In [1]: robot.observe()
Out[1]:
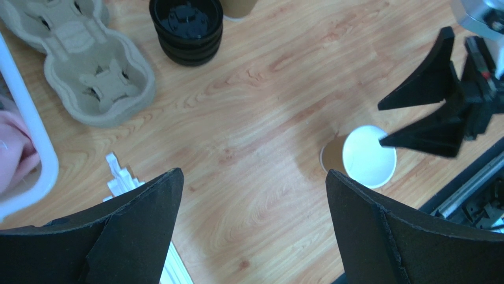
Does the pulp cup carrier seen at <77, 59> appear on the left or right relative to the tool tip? left
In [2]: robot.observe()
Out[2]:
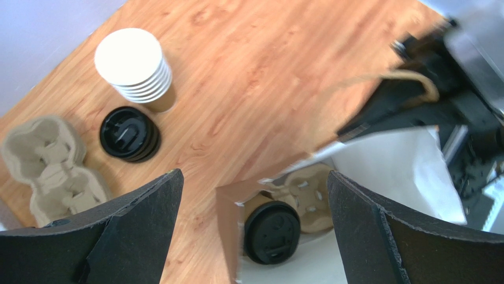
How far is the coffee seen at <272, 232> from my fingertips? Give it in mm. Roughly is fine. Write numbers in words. two hundred seventeen millimetres
